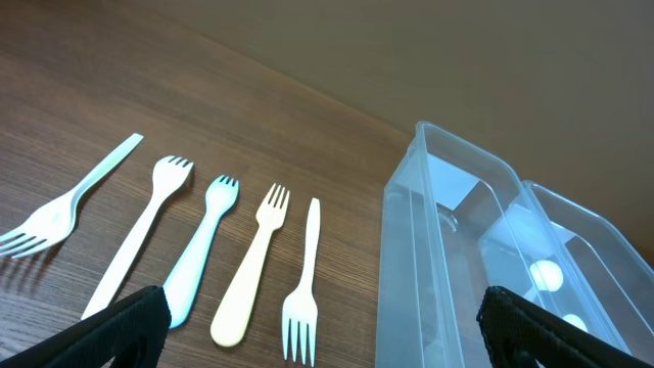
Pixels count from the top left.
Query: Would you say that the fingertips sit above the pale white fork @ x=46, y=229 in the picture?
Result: no
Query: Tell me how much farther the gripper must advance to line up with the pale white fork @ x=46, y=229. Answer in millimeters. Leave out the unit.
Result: 108
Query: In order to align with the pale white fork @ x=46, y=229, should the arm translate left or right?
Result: left
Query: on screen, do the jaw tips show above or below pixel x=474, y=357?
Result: above
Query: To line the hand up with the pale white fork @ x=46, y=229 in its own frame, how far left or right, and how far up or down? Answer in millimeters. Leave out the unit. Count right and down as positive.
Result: [-183, 48]
